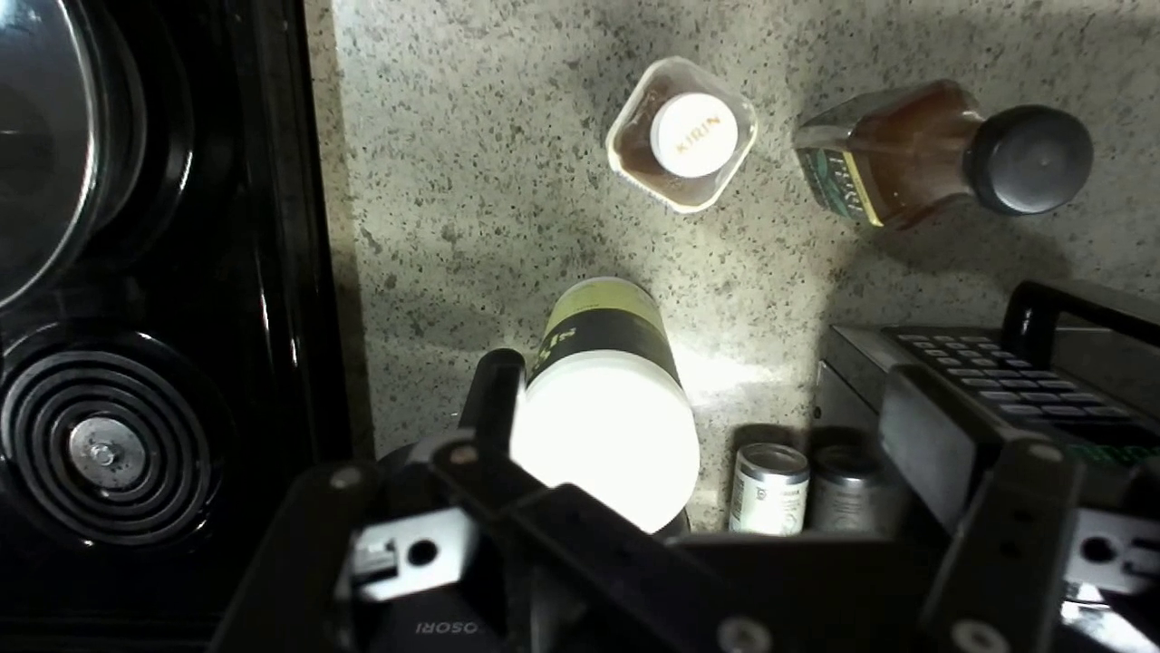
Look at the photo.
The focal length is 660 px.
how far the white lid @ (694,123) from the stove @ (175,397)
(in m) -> 0.396 m.
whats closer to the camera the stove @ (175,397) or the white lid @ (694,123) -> The white lid.
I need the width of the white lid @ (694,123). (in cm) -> 3.2 cm.
